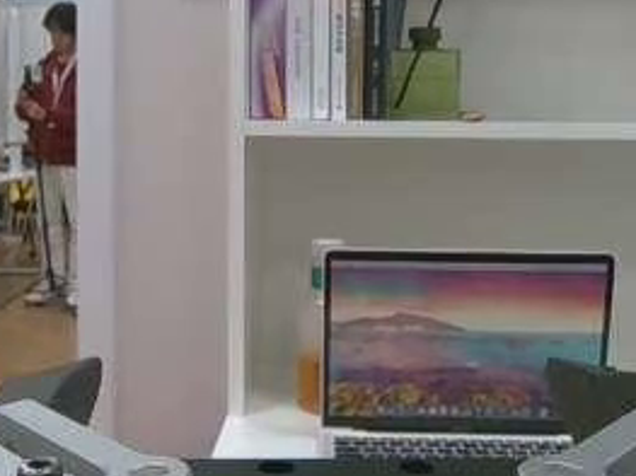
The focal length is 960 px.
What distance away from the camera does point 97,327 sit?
1.353m

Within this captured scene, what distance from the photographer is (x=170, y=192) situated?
4.382 ft

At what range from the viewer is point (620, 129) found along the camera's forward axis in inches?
42.10

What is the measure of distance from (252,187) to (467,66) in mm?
349

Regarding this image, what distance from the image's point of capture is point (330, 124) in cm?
106.3

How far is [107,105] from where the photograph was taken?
1313mm

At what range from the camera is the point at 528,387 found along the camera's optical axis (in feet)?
3.385

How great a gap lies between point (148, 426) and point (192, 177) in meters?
0.365

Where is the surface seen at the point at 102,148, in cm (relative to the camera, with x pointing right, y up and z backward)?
(-30.3, 12.6, -132.2)

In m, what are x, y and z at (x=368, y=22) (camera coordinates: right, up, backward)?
(0.059, 0.253, -1.106)

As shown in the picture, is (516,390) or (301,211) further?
(301,211)

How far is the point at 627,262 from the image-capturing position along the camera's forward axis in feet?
4.340

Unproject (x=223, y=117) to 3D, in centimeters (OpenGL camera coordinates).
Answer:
(-13.2, 16.9, -131.8)

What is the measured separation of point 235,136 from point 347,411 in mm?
327

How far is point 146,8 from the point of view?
1.301 m

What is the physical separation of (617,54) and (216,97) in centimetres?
55.0

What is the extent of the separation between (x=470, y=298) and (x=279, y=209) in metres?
0.401

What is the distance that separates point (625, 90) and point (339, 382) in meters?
0.589

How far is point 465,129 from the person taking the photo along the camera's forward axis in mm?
1074

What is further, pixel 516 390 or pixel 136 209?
pixel 136 209

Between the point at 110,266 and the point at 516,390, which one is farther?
the point at 110,266
